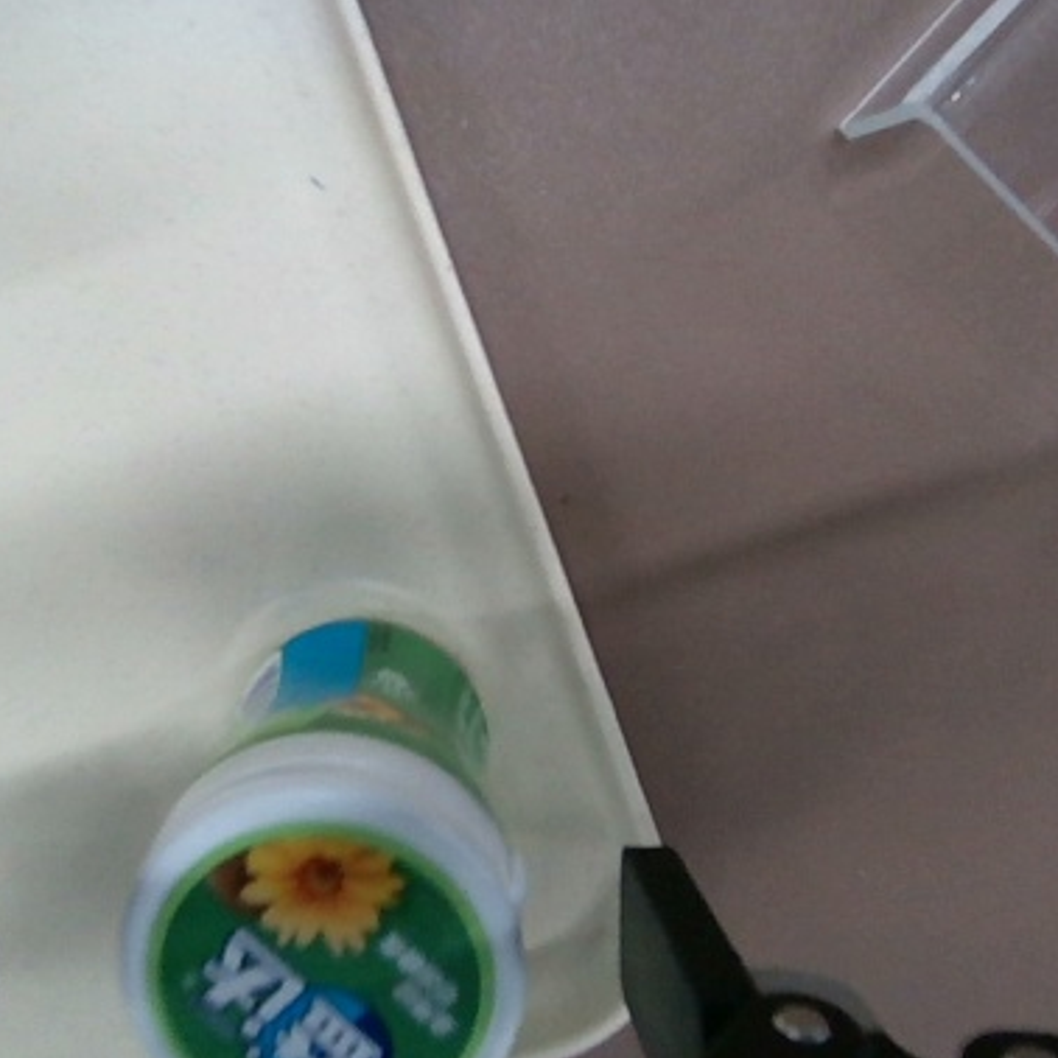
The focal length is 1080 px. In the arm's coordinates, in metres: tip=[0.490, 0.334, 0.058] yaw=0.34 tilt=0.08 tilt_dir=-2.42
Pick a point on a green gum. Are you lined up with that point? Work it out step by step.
Green gum: at (328, 936)
Going straight down, the gripper lands at: (314, 859)
Gap right in the image: about 0.004 m
Gap up in the image: about -0.003 m
Image right, in the arm's axes = (cos(yaw), sin(yaw)) = (cos(0.34), sin(0.34)) = (0.943, 0.333)
Image up, in the arm's axes = (-sin(yaw), cos(yaw)) = (-0.333, 0.943)
Move = gap right * image right + gap up * image up = 0.004 * (0.943, 0.333) + (-0.003) * (-0.333, 0.943) = (0.005, -0.001) m
New position = tip + move = (0.490, 0.334) + (0.005, -0.001) = (0.495, 0.333) m
Length of the move = sqrt(0.005^2 + (-0.001)^2) = 0.005 m
Lined up (within 0.02 m)? 0.005 < 0.02, so yes
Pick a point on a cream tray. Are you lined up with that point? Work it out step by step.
Cream tray: at (34, 376)
Going straight down, the gripper lands at: (314, 859)
Gap right in the image: about -0.061 m
Gap up in the image: about 0.066 m
Image right, in the arm's axes = (cos(yaw), sin(yaw)) = (cos(0.34), sin(0.34)) = (0.943, 0.333)
Image up, in the arm's axes = (-sin(yaw), cos(yaw)) = (-0.333, 0.943)
Move = gap right * image right + gap up * image up = -0.061 * (0.943, 0.333) + 0.066 * (-0.333, 0.943) = (-0.080, 0.042) m
New position = tip + move = (0.490, 0.334) + (-0.080, 0.042) = (0.410, 0.376) m
Length of the move = sqrt((-0.080)^2 + 0.042^2) = 0.090 m
Lined up (within 0.02 m)? 0.090 >= 0.02, so no
